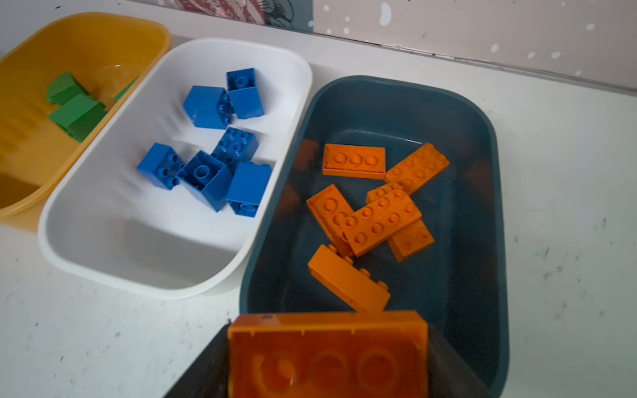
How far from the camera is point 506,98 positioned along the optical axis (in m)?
0.320

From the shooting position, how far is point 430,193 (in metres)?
0.263

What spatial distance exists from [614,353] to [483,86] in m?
0.283

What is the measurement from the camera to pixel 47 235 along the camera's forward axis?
7.73 inches

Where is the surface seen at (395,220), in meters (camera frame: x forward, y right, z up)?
(0.220, 0.065, -0.017)

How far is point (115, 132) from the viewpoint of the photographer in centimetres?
24.3

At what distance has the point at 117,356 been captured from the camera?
0.722 feet

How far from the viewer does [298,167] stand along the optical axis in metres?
0.227

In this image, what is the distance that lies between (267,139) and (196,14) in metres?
0.289

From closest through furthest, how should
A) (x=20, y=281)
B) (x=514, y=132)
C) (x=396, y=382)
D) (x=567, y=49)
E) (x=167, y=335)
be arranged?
(x=396, y=382) < (x=167, y=335) < (x=20, y=281) < (x=514, y=132) < (x=567, y=49)

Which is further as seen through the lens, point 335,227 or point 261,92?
point 261,92

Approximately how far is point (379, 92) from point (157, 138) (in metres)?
0.237

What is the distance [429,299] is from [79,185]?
0.985 feet

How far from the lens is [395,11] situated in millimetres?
368

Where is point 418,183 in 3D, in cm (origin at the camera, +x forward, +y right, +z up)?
(25.9, 10.0, 1.5)

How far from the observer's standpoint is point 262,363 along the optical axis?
0.074 metres

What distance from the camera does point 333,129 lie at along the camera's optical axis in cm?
28.8

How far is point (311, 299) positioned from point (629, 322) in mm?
261

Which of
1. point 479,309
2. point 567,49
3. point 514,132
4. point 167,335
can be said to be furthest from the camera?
point 567,49

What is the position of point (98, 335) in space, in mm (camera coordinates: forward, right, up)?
(227, -178, -103)

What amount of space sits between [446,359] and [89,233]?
0.274 metres

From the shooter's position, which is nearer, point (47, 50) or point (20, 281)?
point (20, 281)

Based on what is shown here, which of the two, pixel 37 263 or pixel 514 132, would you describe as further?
pixel 514 132
